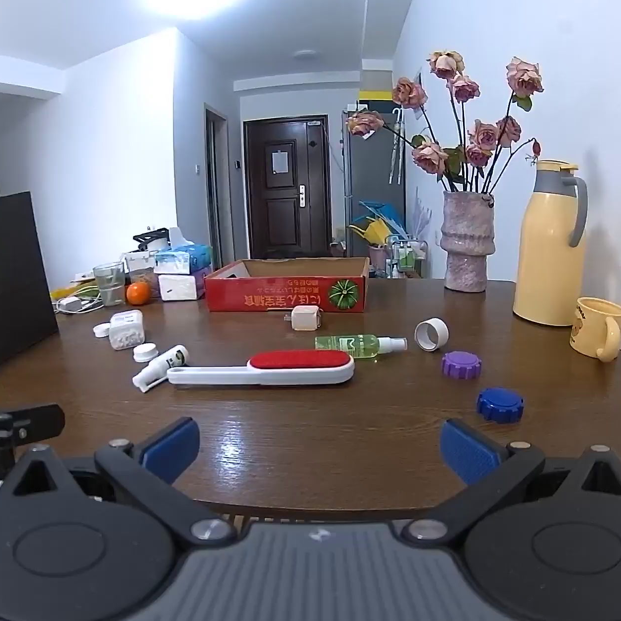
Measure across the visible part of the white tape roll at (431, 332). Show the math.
Real size: about 5.1 cm
Opposite edges: (416, 342), (447, 327)
Size in the image = sqrt((447 - 416)^2 + (342 - 327)^2) = 34 px
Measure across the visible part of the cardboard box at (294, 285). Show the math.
Real size: about 32.0 cm
Opposite edges: (205, 285), (366, 285)
Size in the image = 366 - 205 = 161 px
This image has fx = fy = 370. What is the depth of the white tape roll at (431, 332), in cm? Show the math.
Depth = focal length * real size / size in the image = 370 * 5.1 / 34 = 55.5 cm
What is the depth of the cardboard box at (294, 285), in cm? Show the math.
Depth = focal length * real size / size in the image = 370 * 32.0 / 161 = 73.5 cm
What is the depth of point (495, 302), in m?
0.747
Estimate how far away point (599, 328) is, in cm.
44.7
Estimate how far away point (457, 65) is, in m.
0.561
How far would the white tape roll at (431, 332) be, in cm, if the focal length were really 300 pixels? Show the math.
Depth = focal length * real size / size in the image = 300 * 5.1 / 34 = 45.0 cm
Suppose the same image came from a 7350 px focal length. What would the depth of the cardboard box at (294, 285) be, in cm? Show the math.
Depth = focal length * real size / size in the image = 7350 * 32.0 / 161 = 1460.9 cm
